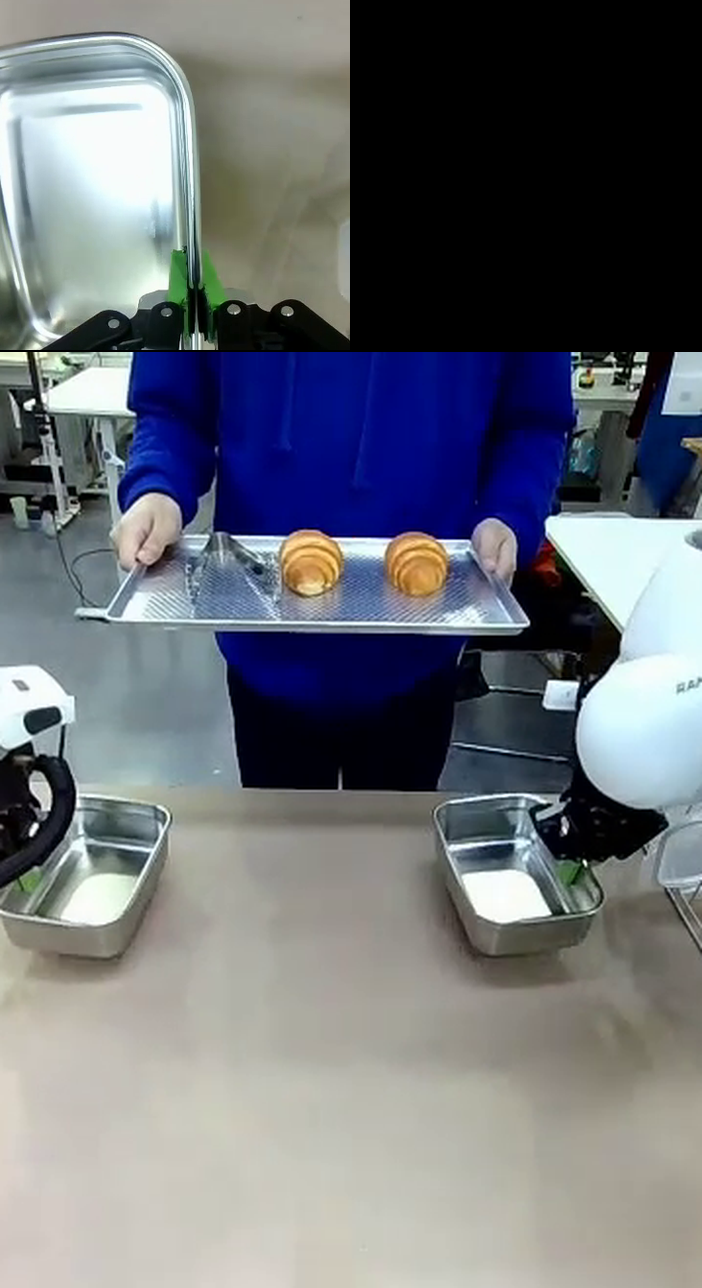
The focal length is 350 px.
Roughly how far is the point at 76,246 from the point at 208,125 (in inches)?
4.31

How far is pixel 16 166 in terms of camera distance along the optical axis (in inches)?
7.52

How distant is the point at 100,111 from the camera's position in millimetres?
185

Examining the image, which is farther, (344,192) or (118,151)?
(344,192)

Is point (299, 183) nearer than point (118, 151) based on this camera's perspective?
No

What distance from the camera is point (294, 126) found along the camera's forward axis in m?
0.206

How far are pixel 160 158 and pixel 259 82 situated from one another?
77 mm

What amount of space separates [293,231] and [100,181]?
0.128 m

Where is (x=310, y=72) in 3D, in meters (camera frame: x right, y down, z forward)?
(0.084, -0.063, 0.199)

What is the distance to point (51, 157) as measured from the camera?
0.191 meters

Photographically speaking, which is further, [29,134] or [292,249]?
[292,249]

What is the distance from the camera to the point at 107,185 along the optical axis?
0.194m

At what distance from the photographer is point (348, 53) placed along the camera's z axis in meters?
0.194

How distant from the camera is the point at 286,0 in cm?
19.0

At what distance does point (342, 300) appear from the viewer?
228 millimetres

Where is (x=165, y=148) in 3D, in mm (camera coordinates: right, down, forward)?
(-5, -14, 187)

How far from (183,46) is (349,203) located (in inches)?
5.86

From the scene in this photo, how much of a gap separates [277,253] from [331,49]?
138mm

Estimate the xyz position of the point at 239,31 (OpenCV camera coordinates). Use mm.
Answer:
(39, -87, 197)

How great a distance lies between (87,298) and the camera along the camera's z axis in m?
0.209

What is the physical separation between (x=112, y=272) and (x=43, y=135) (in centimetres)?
9.2
